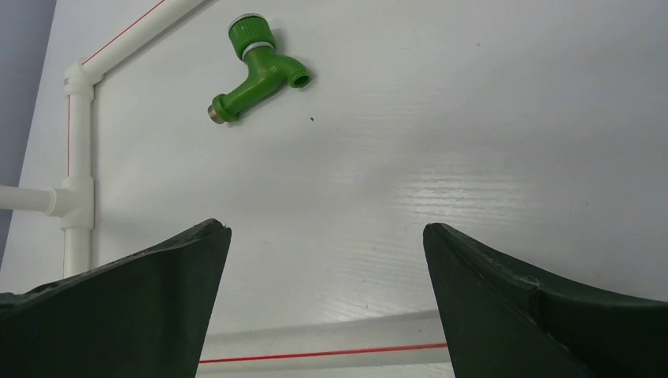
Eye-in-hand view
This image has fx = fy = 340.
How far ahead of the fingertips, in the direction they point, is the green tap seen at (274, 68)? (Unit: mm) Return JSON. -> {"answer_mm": 185}
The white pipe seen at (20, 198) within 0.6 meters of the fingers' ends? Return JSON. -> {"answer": true}
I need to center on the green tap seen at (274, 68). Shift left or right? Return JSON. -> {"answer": "left"}
